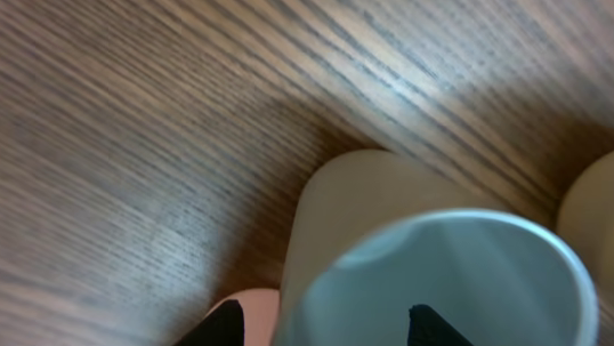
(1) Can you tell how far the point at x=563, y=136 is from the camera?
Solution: It's roughly 156mm from the lens.
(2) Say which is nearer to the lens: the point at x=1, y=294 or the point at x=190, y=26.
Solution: I'd say the point at x=190, y=26.
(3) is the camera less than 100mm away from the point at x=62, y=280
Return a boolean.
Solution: false
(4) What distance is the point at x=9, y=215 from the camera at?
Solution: The point at x=9, y=215 sits about 155mm away.
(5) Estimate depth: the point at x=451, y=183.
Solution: The camera is 154mm from the point at x=451, y=183.
